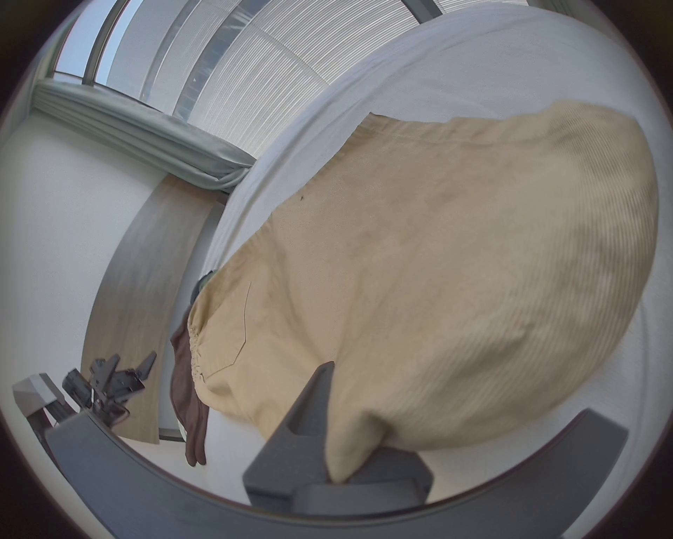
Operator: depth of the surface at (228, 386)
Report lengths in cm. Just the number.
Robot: 15.4
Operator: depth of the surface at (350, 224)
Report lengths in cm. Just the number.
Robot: 13.4
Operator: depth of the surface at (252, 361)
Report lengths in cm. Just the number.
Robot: 14.8
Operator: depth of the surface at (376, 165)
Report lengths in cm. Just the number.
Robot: 14.0
